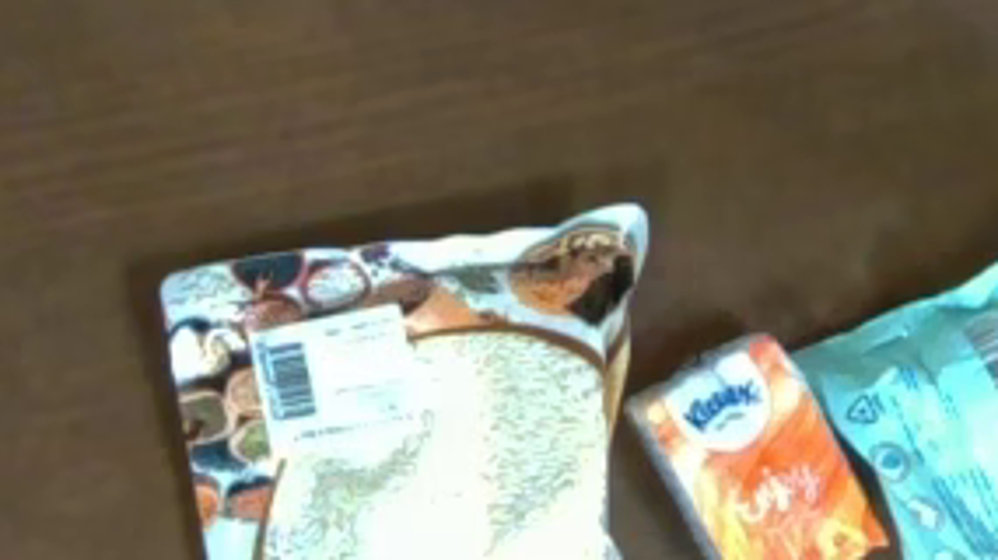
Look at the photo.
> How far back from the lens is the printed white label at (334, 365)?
35.7 centimeters
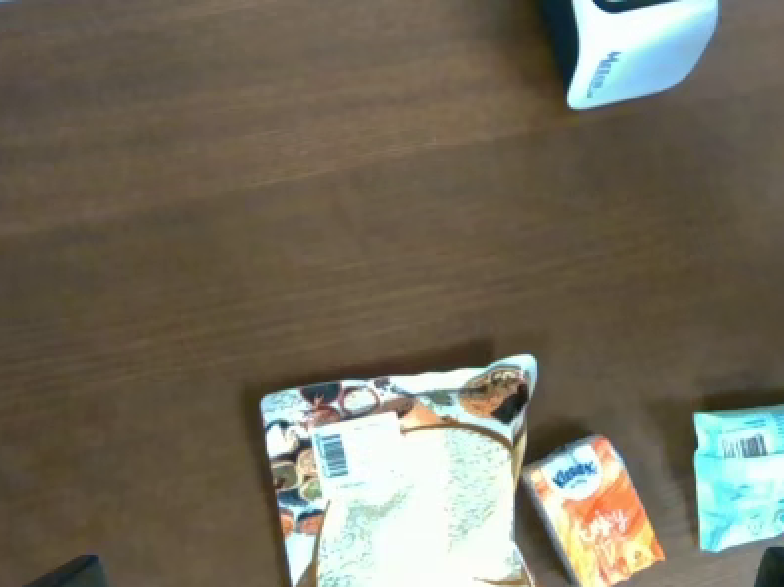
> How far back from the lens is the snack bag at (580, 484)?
34.9 centimeters
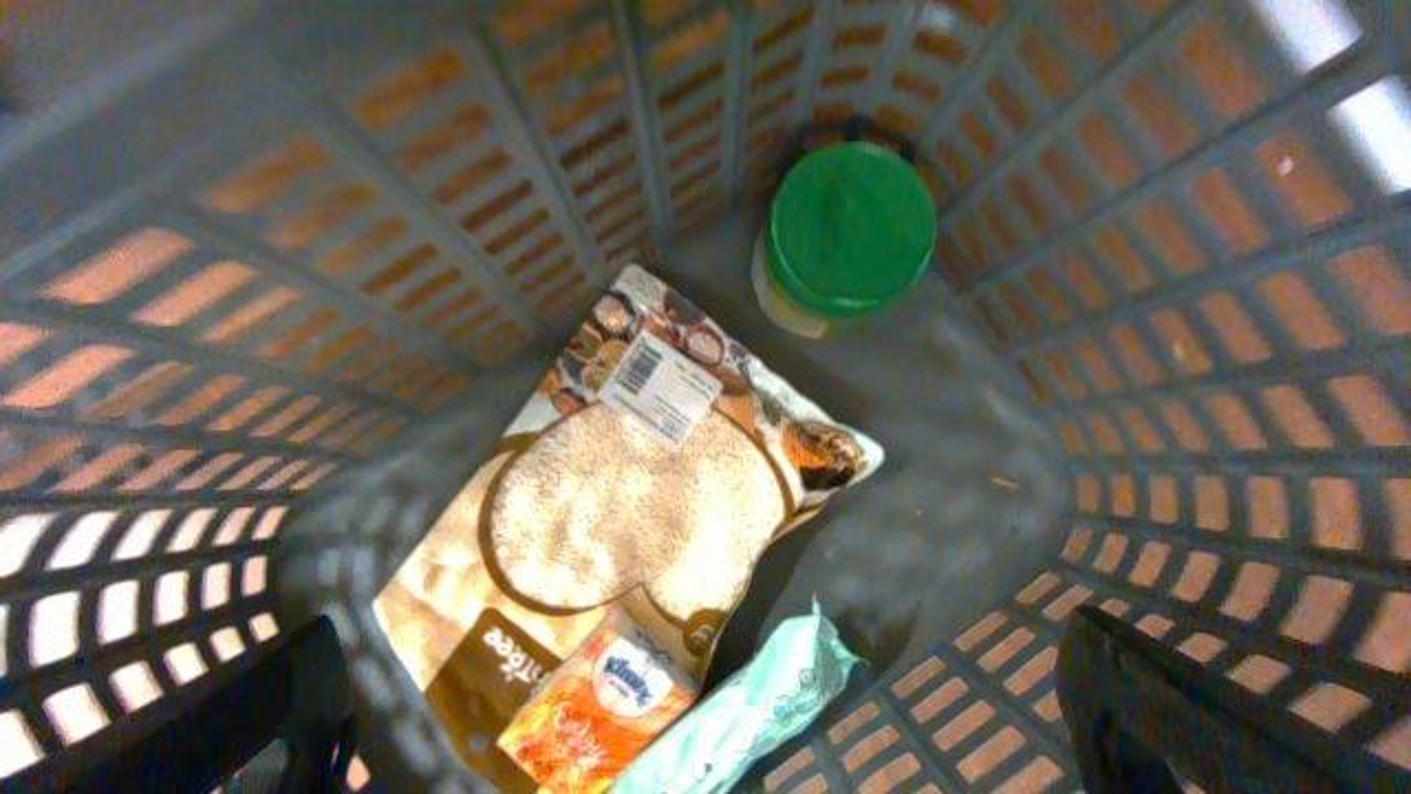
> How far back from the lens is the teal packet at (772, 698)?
29.0 centimeters
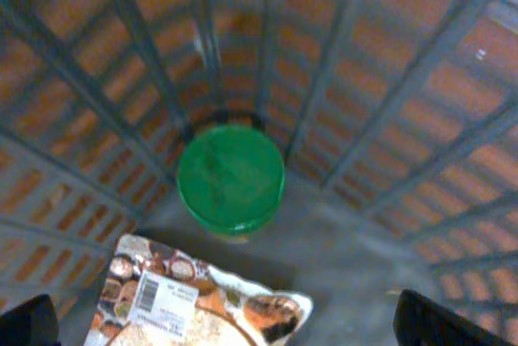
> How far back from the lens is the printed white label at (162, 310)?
25.7 centimeters
